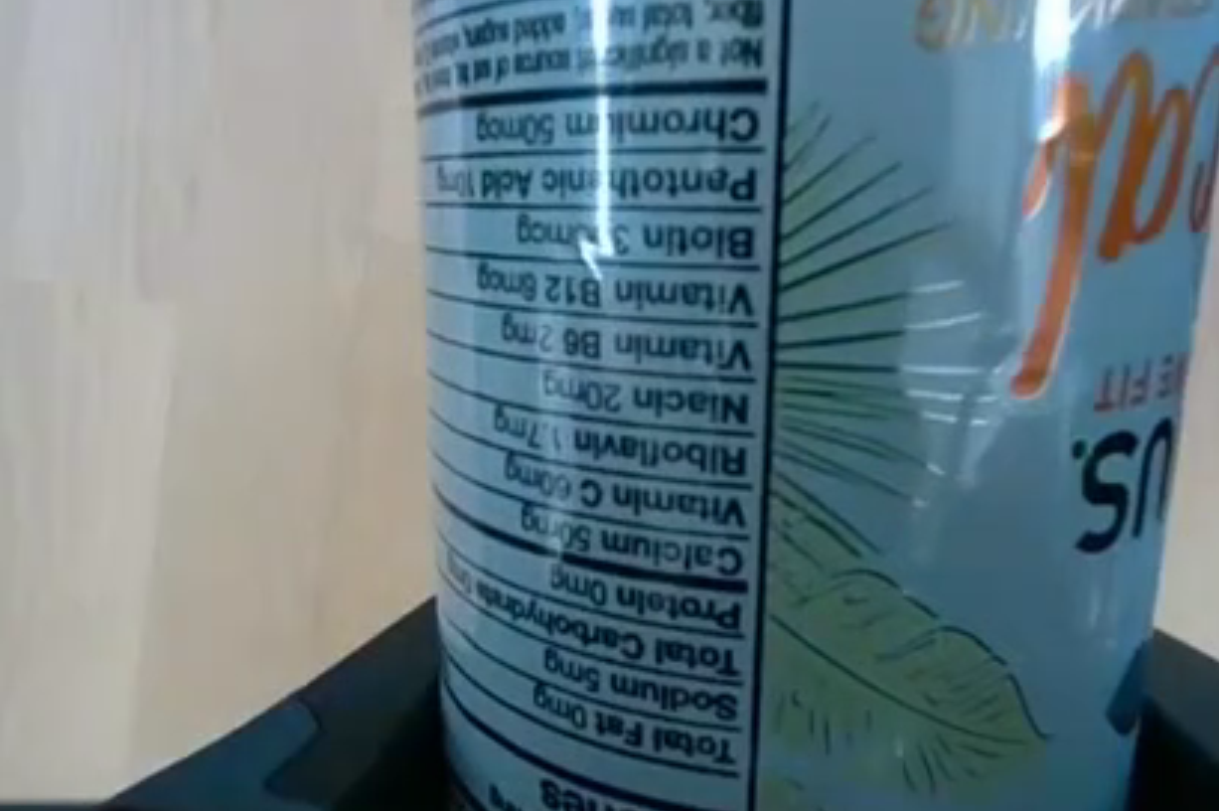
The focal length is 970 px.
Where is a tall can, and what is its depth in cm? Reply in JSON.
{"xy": [818, 123], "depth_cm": 5.5}
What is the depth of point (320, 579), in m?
0.27
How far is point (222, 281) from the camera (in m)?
0.26
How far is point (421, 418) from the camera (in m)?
0.27
